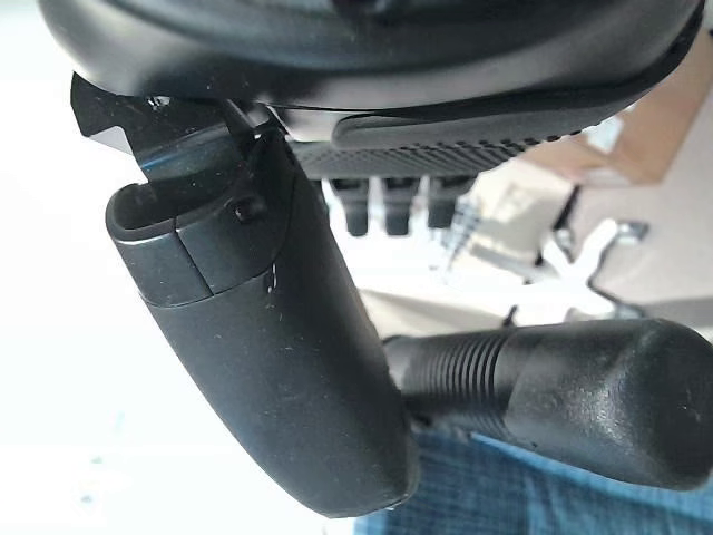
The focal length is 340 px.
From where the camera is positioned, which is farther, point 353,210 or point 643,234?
point 643,234

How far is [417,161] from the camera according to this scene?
8.7 centimetres

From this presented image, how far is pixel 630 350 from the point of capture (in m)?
0.126

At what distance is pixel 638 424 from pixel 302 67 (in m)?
0.156

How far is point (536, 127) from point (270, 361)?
0.217 feet

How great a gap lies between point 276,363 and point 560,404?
13.1 cm

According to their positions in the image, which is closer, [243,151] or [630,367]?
[243,151]

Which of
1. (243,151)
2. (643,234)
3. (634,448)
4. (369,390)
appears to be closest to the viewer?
(243,151)

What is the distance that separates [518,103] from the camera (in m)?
0.056

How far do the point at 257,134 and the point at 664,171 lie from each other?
3.796ft

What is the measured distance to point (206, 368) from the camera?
63mm

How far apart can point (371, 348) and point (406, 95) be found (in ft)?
0.184

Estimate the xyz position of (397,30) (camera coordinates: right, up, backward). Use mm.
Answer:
(5, 31, -42)

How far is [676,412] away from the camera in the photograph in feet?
0.382

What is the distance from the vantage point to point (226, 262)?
2.19 inches

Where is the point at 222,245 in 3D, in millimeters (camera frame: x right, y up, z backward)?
(-22, 5, -55)

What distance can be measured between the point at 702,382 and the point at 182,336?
16.2 cm

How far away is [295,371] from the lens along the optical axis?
0.066 m

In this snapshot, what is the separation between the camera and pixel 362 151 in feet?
0.262

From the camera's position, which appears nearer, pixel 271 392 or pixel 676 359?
pixel 271 392

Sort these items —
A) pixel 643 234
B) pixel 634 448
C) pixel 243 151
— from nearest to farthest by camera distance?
1. pixel 243 151
2. pixel 634 448
3. pixel 643 234

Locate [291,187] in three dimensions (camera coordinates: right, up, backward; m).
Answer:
(-0.012, 0.017, -0.063)

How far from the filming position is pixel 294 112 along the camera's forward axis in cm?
5.9
